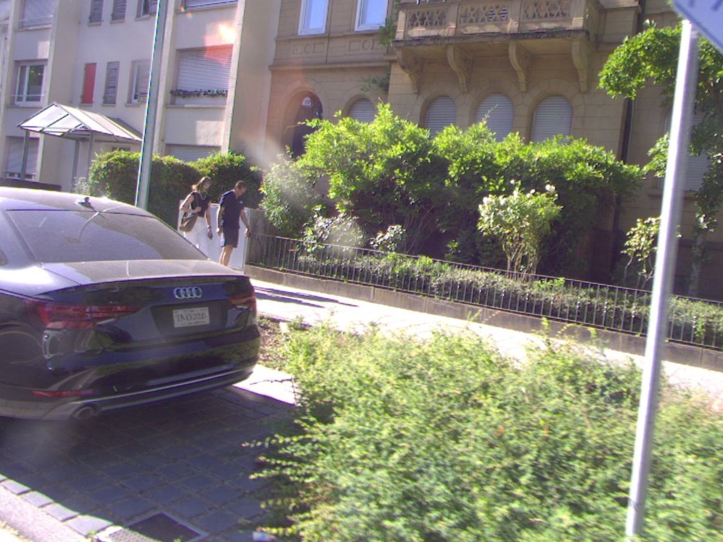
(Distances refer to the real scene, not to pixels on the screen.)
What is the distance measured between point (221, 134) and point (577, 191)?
1093 cm

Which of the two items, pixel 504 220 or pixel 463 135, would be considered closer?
pixel 504 220

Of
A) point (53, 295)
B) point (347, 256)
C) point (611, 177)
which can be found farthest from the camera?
point (347, 256)

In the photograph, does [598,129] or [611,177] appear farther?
[598,129]

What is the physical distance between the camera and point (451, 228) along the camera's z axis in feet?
38.3

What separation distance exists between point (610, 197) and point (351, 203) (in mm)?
5478

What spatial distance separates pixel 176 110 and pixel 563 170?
1293 centimetres

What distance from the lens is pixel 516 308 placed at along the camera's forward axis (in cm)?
905

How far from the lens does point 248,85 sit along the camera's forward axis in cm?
1778

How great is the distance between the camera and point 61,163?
2373 centimetres

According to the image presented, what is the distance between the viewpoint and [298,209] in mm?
11911

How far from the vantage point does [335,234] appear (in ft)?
43.1

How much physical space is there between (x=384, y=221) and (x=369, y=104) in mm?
4662

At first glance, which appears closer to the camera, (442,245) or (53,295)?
(53,295)

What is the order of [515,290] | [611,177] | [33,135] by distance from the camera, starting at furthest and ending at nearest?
[33,135], [611,177], [515,290]

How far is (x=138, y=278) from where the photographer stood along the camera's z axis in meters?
3.77

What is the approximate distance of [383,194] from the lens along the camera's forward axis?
1317 centimetres

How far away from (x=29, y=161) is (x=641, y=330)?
76.6ft

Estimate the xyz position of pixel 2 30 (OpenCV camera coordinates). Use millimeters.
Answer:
(-15019, -9727, 27095)

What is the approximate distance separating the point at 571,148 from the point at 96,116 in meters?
17.4

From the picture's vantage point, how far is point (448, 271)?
33.2 feet

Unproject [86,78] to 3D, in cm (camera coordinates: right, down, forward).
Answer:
(-996, -678, 2329)

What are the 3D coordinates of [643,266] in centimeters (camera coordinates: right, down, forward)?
(494, -8, 1041)
